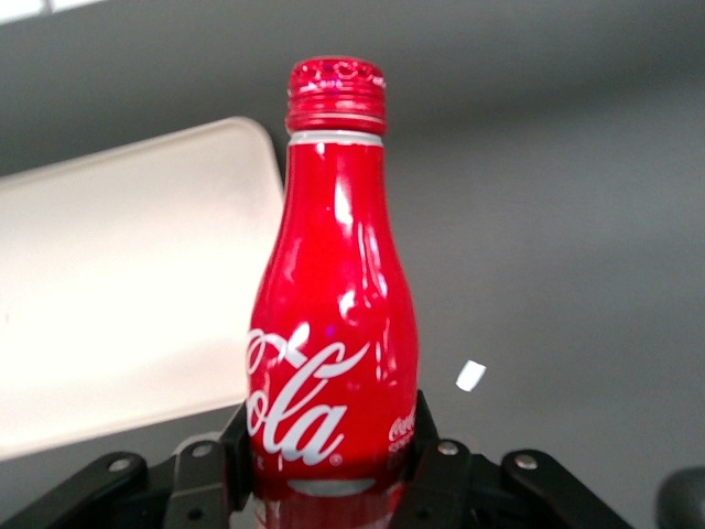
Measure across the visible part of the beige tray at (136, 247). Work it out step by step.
True size ≈ 27.3 cm
Edges: (100, 153), (163, 419)
Size in pixels = √((163 − 100)² + (419 − 153)²) = 273 px
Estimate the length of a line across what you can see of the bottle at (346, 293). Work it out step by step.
True size ≈ 4.0 cm
Edges: (258, 293), (409, 293)
Size in pixels = 409 − 258 = 151 px
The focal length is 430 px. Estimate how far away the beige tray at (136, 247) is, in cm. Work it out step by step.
Distance from the camera = focal length × true size / size in pixels = 430 × 27.3 / 273 = 43.0 cm
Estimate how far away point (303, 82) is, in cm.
10.6
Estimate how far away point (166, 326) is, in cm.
42.3
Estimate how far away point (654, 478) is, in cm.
41.5
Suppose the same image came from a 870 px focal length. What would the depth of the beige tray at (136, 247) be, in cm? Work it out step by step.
Distance from the camera = focal length × true size / size in pixels = 870 × 27.3 / 273 = 87.0 cm
